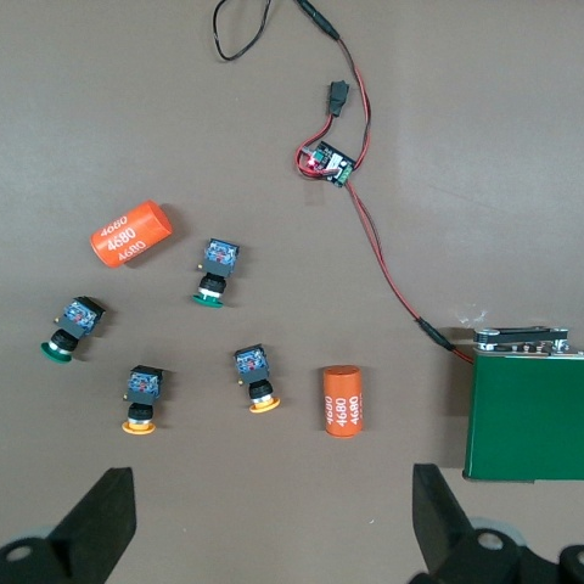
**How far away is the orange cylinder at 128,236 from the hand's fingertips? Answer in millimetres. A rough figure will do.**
approx. 428 mm

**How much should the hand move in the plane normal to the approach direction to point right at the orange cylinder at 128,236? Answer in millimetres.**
left 190 mm / up 98 mm

